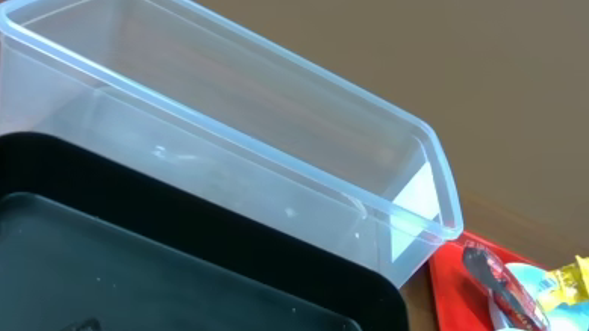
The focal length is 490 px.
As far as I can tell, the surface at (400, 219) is 30.9 cm from the camera.
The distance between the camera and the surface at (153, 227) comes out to 33.0 cm.
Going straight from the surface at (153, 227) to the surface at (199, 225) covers 2.9 cm.
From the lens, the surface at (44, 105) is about 31.1 cm away.
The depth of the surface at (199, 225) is 32.8 cm.
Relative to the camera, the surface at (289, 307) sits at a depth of 33.5 cm.
